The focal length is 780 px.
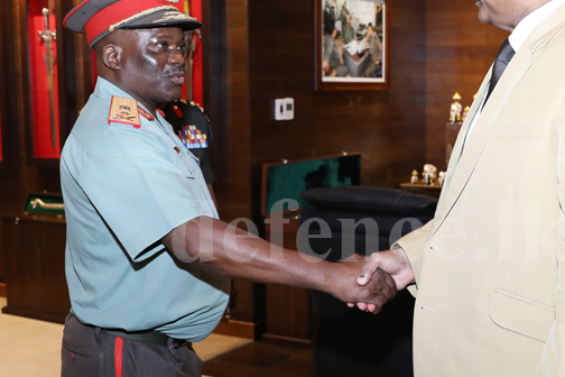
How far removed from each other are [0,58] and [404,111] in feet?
9.88

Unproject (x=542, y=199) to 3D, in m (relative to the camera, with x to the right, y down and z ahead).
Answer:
(0.40, 0.02, 1.17)

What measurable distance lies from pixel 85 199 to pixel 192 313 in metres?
0.35

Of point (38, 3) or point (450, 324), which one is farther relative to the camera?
point (38, 3)

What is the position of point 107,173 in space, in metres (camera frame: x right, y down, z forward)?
(-0.36, -0.03, 1.67)

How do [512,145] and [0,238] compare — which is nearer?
[512,145]

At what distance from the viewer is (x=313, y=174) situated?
507cm

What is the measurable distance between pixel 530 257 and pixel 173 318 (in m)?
0.87

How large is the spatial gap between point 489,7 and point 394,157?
191 inches

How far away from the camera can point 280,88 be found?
15.7 feet

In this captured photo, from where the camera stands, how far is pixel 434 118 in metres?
6.56

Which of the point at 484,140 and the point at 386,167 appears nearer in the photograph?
the point at 484,140

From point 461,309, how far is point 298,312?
3206 millimetres

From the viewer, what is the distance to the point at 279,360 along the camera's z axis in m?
4.19

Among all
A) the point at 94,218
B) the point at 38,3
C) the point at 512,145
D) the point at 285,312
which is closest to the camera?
the point at 512,145

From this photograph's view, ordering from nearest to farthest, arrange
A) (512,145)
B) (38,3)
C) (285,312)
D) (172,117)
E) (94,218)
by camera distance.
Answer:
(512,145)
(94,218)
(172,117)
(285,312)
(38,3)

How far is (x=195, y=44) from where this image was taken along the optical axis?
4.64 m

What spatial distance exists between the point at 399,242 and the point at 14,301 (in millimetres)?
4032

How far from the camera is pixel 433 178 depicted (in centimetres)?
606

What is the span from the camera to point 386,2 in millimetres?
5915

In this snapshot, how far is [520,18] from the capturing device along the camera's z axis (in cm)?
131

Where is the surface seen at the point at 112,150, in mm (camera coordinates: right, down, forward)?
(-353, -79, 1681)

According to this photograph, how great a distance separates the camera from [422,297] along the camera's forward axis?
1.37 metres
